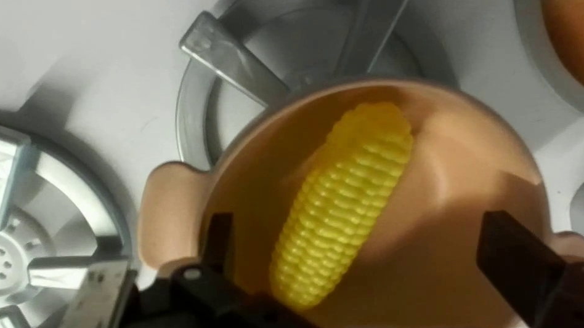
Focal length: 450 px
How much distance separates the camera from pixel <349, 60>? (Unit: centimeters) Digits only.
18.5

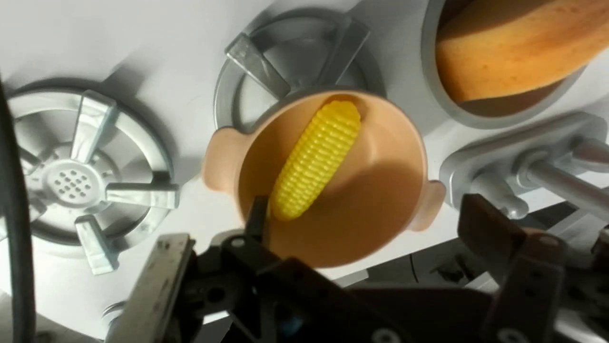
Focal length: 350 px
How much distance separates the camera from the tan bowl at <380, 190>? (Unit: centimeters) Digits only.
24.5

